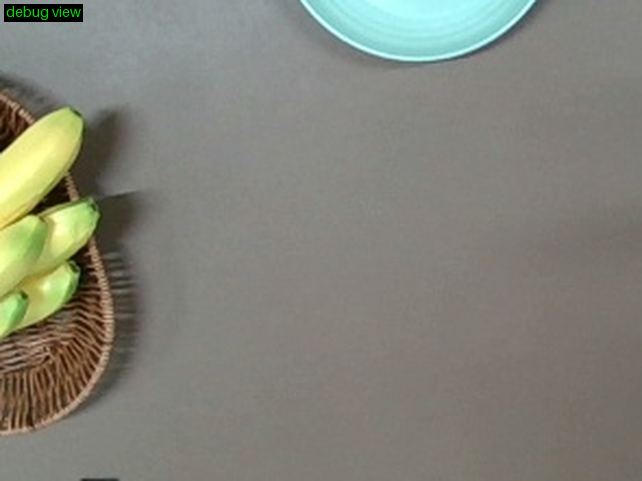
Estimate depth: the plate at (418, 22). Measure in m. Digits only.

0.586

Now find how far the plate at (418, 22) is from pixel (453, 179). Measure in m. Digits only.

0.117

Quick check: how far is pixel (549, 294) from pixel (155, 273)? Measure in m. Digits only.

0.302

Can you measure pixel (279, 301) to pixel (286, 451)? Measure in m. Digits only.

0.126

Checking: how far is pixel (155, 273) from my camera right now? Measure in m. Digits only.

0.669

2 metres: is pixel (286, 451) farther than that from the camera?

No.

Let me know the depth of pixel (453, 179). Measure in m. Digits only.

0.619

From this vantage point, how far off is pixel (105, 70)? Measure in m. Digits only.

0.637

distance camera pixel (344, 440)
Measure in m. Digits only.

0.681

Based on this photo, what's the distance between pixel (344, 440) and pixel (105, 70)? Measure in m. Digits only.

0.337

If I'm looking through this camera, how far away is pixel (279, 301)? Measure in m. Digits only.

0.660

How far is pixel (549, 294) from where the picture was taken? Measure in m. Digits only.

0.630

